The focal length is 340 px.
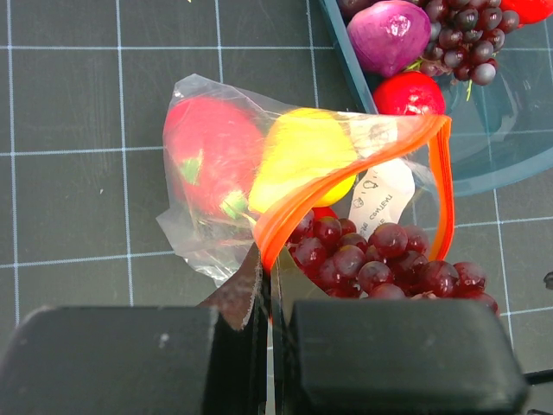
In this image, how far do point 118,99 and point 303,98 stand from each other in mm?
196

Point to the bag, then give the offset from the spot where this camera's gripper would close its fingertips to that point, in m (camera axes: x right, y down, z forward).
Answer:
[216, 173], offset (-0.046, -0.047, 0.125)

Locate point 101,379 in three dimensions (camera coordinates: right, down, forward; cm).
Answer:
(-1.6, 1.5, 3.0)

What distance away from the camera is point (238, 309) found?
0.08 metres

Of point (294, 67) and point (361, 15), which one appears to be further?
point (294, 67)

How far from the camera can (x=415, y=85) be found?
1.047 ft

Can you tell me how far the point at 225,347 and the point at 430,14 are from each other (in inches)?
14.71

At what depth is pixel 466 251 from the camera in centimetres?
39.6

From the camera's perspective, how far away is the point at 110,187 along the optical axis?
33.9cm

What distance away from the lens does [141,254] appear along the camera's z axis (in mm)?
339

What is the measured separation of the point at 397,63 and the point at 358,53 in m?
0.04

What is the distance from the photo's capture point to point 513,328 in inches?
15.68

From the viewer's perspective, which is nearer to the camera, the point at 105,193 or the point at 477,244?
the point at 105,193

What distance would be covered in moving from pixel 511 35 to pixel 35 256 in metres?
0.60

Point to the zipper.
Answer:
(353, 167)

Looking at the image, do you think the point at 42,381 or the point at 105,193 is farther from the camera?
the point at 105,193

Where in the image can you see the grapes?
[380,264]

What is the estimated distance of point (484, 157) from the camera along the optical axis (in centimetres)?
40.7

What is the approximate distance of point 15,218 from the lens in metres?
0.32

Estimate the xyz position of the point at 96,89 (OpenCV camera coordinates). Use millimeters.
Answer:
(-185, -123, 344)
